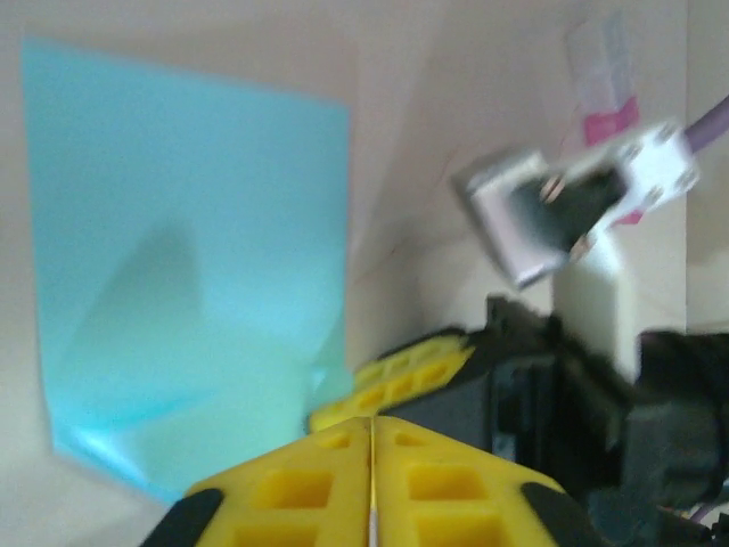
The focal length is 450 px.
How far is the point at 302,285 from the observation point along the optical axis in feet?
0.542

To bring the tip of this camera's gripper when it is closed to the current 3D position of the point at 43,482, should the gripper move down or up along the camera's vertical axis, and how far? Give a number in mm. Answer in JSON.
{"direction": "down", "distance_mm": 20}

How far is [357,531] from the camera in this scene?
0.177 feet

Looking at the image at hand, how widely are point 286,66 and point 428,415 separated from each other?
0.126m

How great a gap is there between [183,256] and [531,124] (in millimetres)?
218

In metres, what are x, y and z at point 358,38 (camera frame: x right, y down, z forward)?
(-0.003, -0.092, 0.175)

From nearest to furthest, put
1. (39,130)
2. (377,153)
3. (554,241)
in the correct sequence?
(39,130)
(554,241)
(377,153)

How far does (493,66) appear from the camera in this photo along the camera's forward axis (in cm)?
23.7

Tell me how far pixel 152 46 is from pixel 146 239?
0.055m

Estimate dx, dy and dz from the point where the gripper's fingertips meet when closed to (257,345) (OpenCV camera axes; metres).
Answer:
(-0.039, -0.010, 0.061)

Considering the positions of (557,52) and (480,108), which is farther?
(557,52)

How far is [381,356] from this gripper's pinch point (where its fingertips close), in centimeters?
9.8

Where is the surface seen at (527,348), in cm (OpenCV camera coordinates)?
(5.3, 2.5, 14.6)

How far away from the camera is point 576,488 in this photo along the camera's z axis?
0.122m

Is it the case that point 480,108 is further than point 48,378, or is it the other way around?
point 480,108

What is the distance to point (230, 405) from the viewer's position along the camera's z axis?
149mm

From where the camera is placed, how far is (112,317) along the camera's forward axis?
124 mm

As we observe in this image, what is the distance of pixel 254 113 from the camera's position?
0.487 ft

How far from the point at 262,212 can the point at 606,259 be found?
0.361ft

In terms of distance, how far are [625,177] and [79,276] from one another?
150 mm

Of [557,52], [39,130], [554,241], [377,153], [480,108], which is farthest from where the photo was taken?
[557,52]

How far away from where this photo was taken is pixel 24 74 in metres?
0.108

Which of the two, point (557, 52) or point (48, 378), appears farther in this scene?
point (557, 52)

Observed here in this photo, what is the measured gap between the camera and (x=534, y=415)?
0.467 feet

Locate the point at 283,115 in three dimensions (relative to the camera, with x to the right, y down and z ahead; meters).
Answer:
(-0.029, -0.055, 0.156)

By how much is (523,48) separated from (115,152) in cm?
22.9

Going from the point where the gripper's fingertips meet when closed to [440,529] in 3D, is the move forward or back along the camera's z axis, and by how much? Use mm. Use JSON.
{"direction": "back", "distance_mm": 35}
